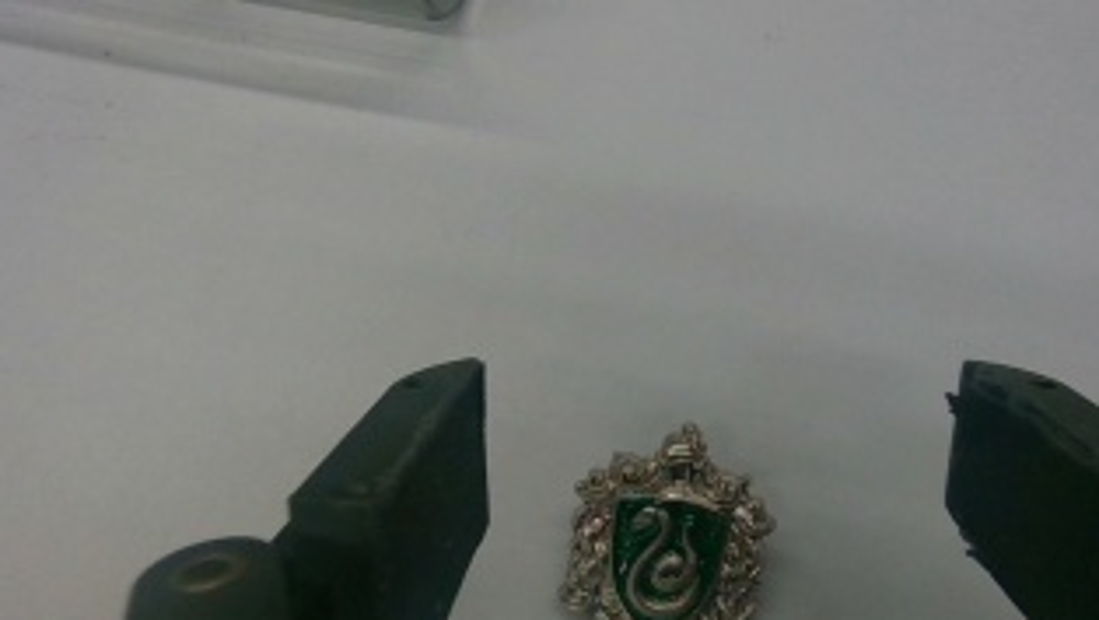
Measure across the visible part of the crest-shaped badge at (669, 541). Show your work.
Real span ≈ 3.0 cm
Edges: (577, 529), (757, 554)
Apparent span = sqrt((757 - 577)^2 + (554 - 529)^2) = 182 px
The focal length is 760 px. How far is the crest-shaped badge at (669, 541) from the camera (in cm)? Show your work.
Distance from the camera = focal length * real span / apparent span = 760 * 3.0 / 182 = 12.5 cm
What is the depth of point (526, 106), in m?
0.17
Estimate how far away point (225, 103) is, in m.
0.17
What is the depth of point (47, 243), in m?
0.16
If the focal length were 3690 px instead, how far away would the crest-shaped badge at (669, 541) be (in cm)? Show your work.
Distance from the camera = focal length * real span / apparent span = 3690 * 3.0 / 182 = 60.8 cm
